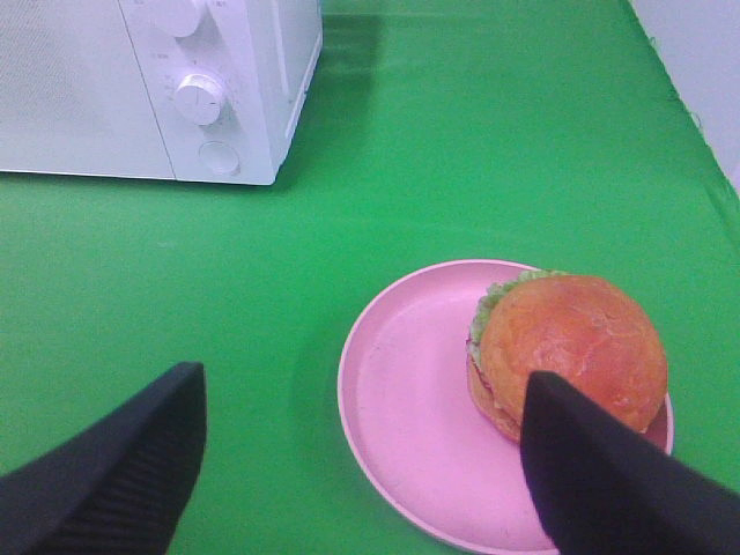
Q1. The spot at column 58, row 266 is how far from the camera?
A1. 0.486 m.

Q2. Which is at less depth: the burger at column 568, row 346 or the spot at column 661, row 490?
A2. The spot at column 661, row 490.

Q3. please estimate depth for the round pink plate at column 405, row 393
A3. 0.391 m.

